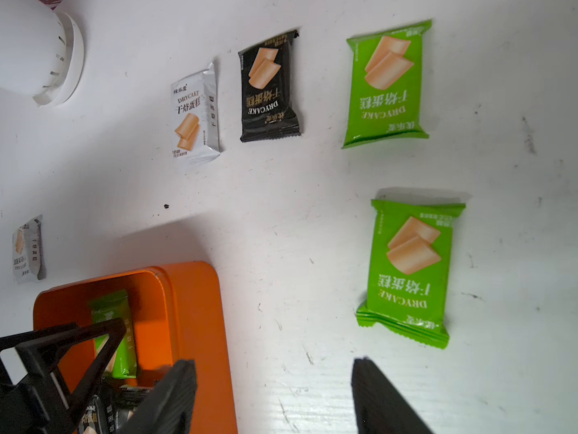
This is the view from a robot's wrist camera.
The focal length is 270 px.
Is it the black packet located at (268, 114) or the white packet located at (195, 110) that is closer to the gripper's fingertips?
black packet
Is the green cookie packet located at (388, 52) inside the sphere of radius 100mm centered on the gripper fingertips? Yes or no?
No
